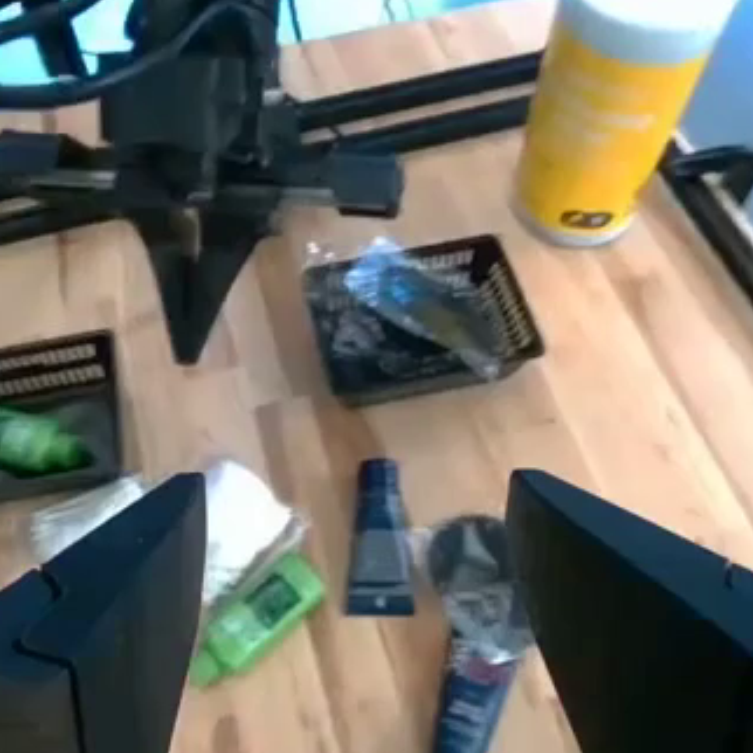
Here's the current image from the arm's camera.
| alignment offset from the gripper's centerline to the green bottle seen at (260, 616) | left 0.035 m; down 0.258 m |
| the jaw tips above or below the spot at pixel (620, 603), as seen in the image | above |
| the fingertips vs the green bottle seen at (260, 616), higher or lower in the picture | higher |
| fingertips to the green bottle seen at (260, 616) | 0.393 m |
